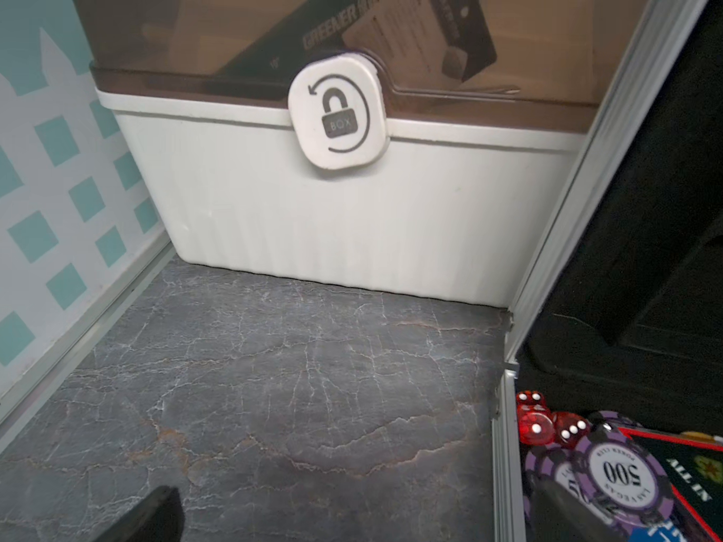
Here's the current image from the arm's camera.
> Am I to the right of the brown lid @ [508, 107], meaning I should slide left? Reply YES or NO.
NO
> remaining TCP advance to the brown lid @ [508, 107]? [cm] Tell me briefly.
Close to 13.3 cm.
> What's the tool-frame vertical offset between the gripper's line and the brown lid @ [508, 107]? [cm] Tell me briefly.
That's 9.1 cm up, gripper frame.
